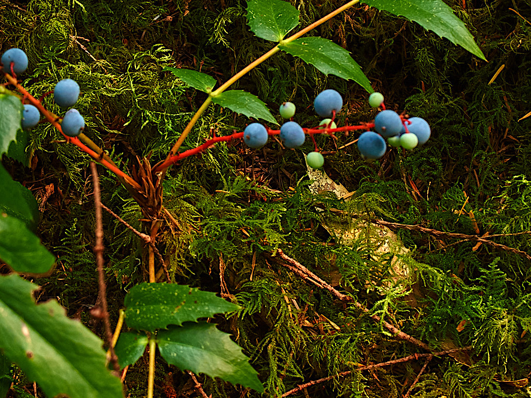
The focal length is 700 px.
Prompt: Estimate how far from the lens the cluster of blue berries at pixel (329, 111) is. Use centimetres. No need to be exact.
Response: Around 24 centimetres.

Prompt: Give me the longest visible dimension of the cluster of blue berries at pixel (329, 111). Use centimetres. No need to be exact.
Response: 6 centimetres end to end.

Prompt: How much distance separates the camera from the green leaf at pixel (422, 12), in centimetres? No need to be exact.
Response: Estimated at 27 centimetres.

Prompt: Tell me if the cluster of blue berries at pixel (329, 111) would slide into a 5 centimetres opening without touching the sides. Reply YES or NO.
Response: YES.

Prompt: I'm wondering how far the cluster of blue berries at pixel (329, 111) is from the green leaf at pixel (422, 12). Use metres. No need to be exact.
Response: About 0.06 metres.

